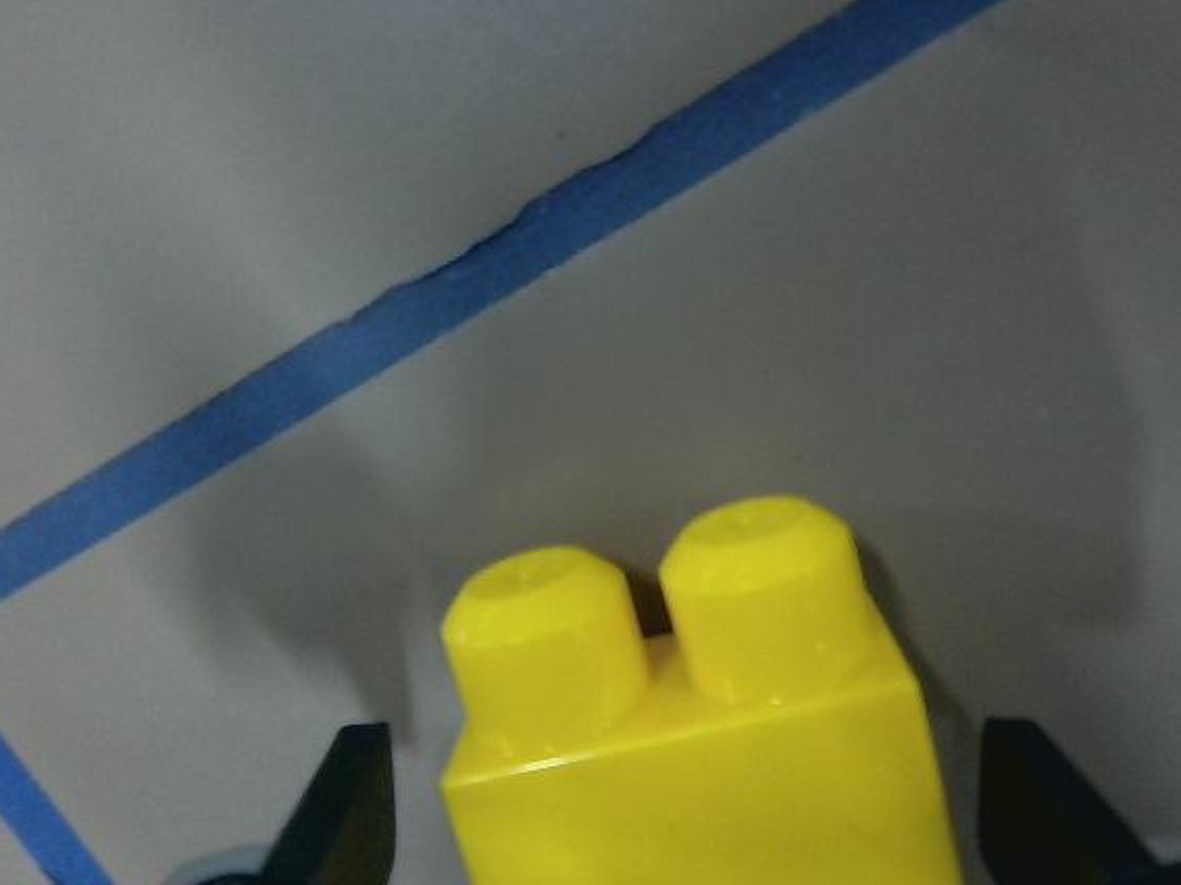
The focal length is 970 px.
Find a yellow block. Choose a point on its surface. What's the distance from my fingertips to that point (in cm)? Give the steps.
Where the fingertips would meet: pixel (690, 735), depth: about 16.0 cm
Yellow block: pixel (746, 748), depth: about 11.9 cm
Ahead = object depth - fingertip depth = 11.9 - 16.0 = -4.1 cm
Right of the fingertips: about 0.4 cm
Down from the fingertips: about -1.3 cm
Distance = sqrt(ahead^2 + right^2 + down^2) = sqrt((-4.1)^2 + 0.4^2 + (-1.3)^2) = 4.3 cm
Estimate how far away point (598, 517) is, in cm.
14.8
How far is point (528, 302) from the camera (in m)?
0.142
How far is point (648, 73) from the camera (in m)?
0.135
